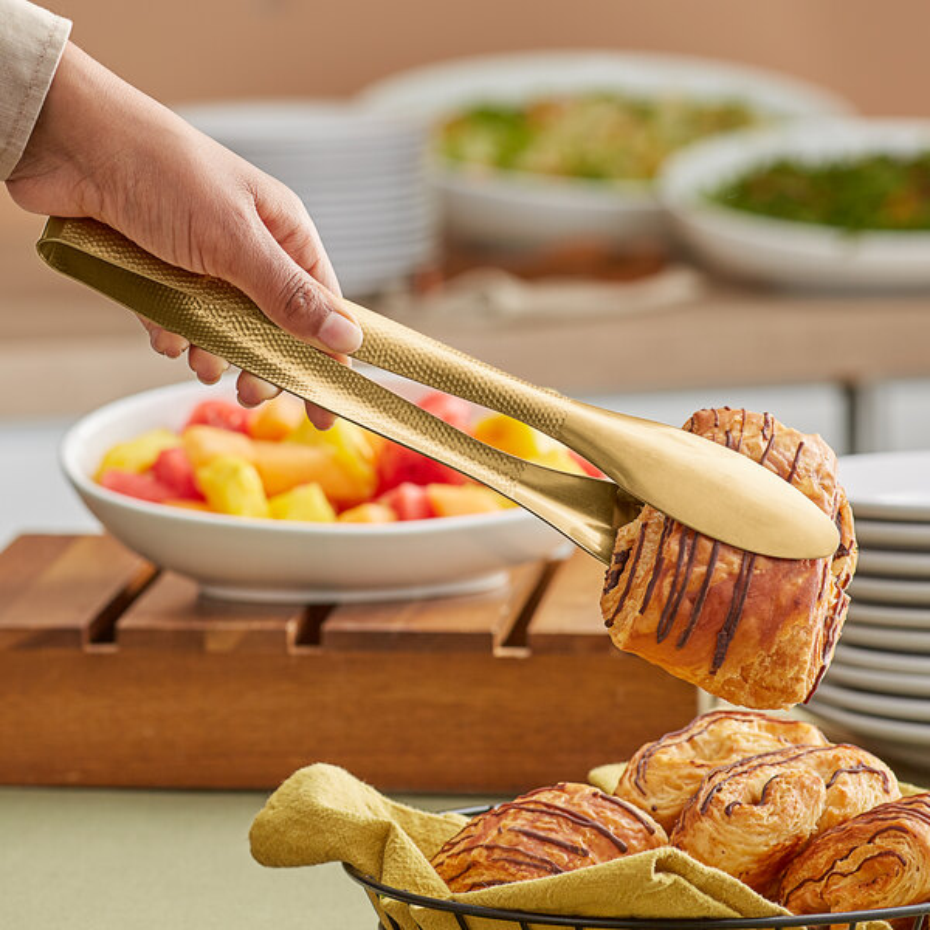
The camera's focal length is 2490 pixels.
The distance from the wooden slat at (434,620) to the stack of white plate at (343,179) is 89.6 centimetres.
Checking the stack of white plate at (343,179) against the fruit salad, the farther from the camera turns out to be the stack of white plate.
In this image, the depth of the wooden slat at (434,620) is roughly 105.2 centimetres.
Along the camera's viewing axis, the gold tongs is 82.9 centimetres out.
